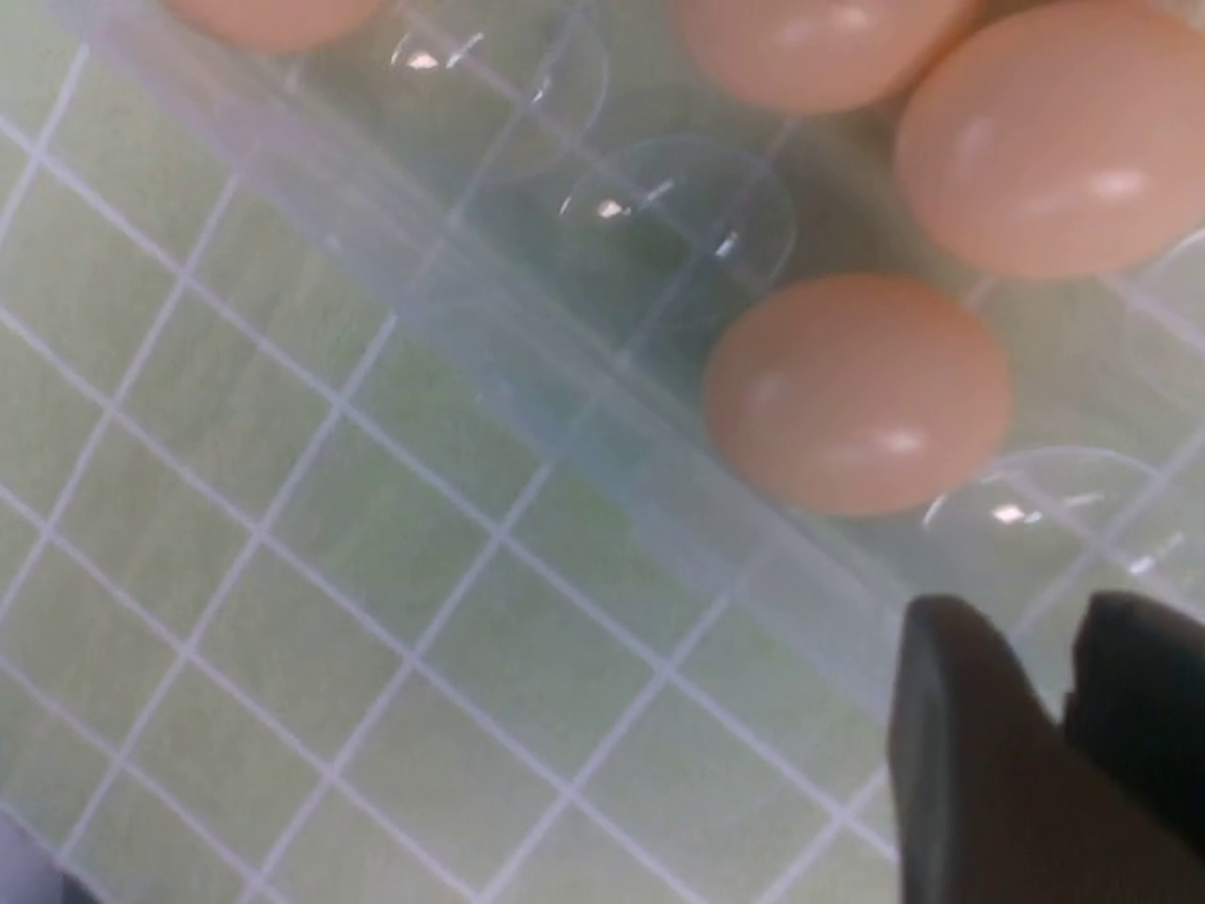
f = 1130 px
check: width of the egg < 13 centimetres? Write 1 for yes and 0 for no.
1
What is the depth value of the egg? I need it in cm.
19
